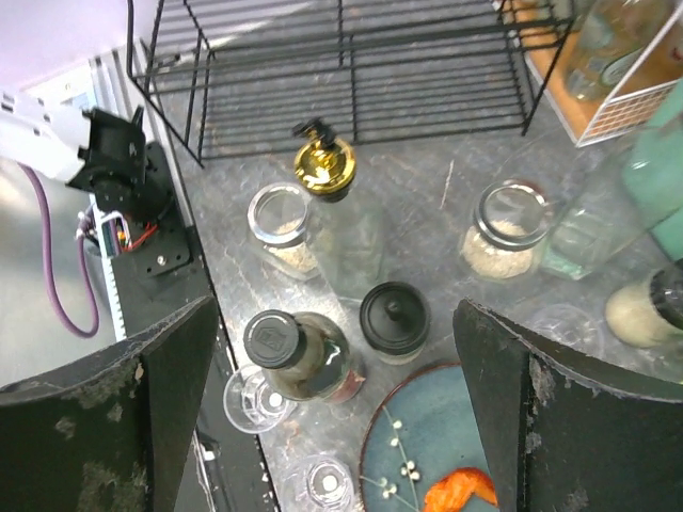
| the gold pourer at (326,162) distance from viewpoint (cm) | 23 |
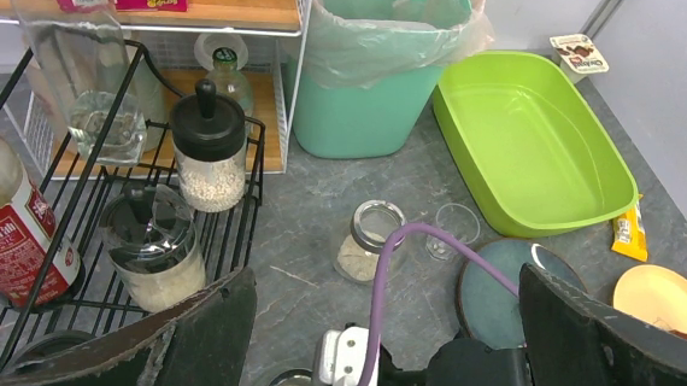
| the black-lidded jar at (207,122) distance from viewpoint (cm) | 40 |
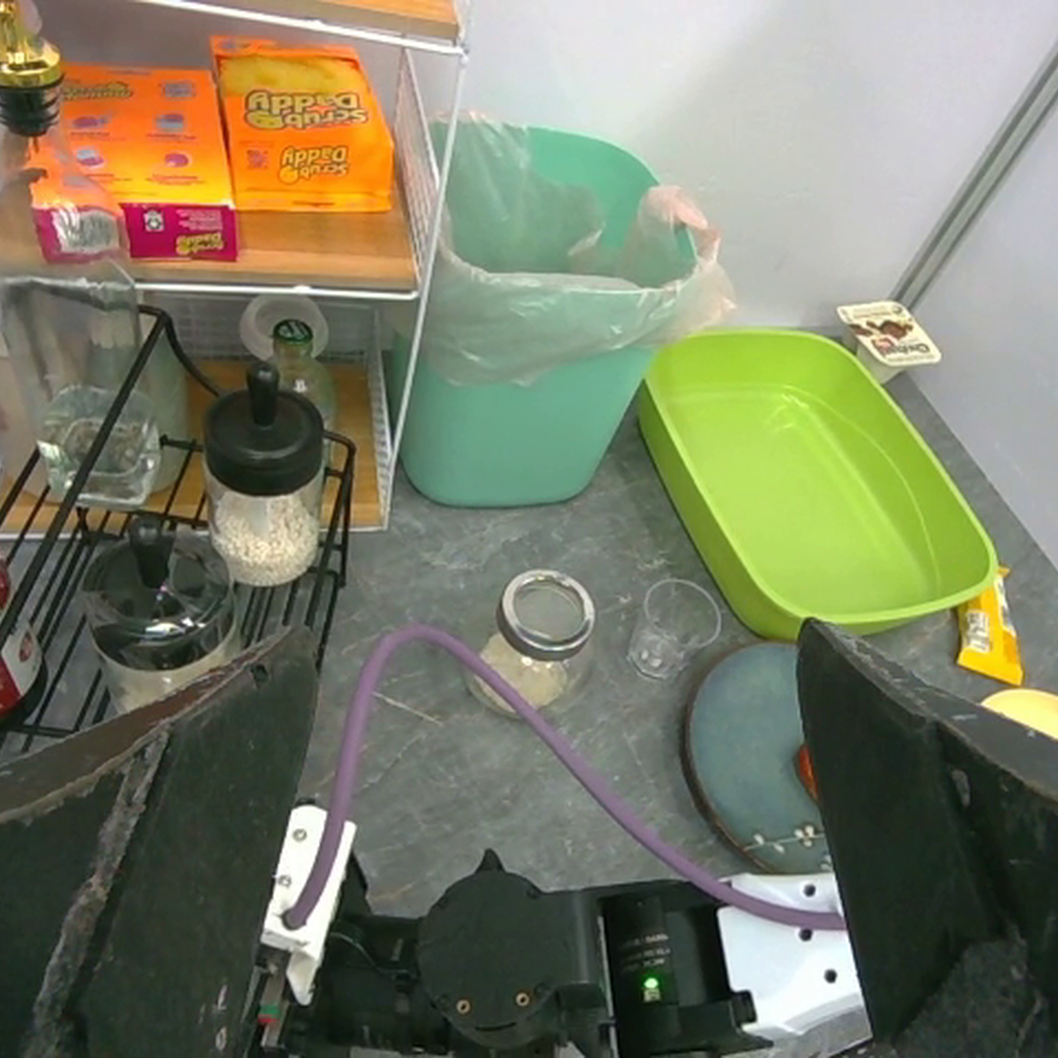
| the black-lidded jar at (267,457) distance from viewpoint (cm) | 45 |
